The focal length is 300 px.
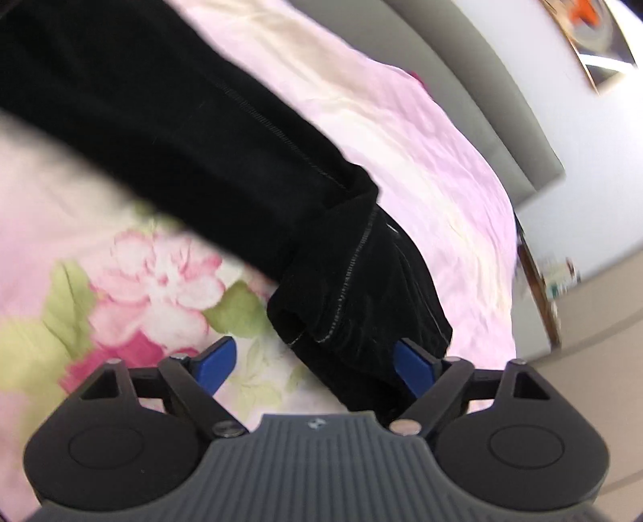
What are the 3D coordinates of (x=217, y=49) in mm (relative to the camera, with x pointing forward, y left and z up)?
(287, 131, 283)

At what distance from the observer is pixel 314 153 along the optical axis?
1.008 feet

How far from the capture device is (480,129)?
929 millimetres

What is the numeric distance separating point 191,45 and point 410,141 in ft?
1.545

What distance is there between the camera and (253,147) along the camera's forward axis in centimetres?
24.6

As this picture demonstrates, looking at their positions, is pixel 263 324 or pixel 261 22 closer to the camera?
pixel 263 324

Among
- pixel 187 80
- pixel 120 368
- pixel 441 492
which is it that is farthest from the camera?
pixel 187 80

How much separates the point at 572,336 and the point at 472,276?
1535mm

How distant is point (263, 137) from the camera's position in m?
0.261

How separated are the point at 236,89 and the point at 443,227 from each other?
0.374 m

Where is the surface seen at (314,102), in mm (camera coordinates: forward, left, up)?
(386, 8, 245)

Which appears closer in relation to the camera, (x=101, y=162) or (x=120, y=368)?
(x=120, y=368)

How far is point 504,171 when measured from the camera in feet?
3.245

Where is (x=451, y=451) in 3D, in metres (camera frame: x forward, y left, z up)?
(0.048, -0.026, -0.036)

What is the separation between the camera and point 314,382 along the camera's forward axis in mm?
187

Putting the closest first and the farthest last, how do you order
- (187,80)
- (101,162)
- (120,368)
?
(120,368) < (101,162) < (187,80)

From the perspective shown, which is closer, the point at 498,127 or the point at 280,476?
the point at 280,476

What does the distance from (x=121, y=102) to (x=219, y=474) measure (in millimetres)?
244

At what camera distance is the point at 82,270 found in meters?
0.120

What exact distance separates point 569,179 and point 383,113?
1.287 m

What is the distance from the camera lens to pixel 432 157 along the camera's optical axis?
2.014ft

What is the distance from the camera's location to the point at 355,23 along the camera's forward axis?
30.85 inches

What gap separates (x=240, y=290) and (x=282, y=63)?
38.4 cm
